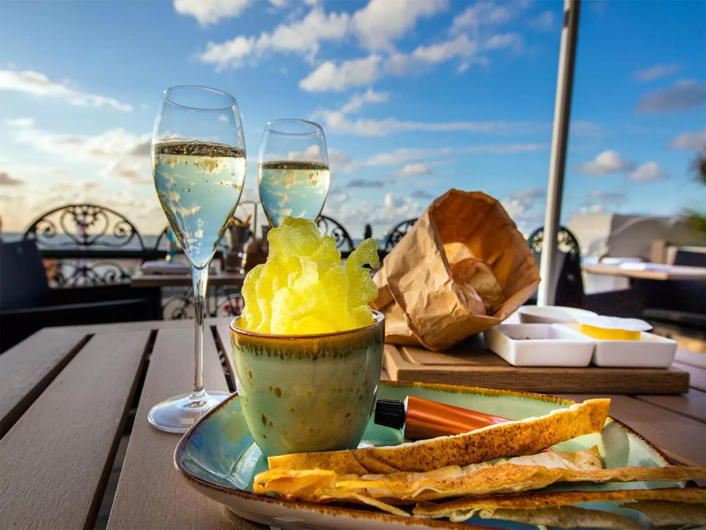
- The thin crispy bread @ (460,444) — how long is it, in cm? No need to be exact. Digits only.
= 16
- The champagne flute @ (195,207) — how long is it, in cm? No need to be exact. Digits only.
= 24
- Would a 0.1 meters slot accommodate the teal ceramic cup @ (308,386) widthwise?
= yes
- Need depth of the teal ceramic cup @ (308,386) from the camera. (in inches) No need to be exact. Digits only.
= 9
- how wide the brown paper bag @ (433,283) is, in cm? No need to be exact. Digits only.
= 16
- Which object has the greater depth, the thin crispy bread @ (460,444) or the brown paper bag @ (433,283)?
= brown paper bag
